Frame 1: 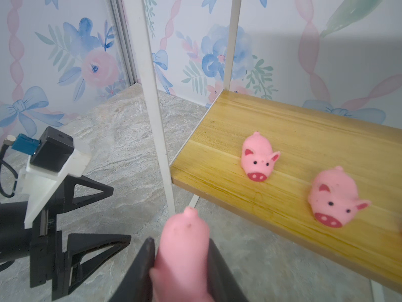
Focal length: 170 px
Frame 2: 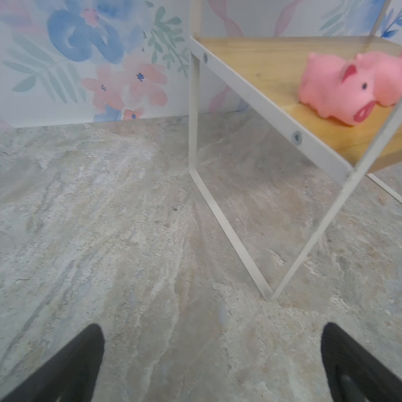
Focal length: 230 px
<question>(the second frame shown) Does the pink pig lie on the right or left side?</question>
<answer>right</answer>
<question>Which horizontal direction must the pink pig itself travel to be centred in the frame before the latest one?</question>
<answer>left</answer>
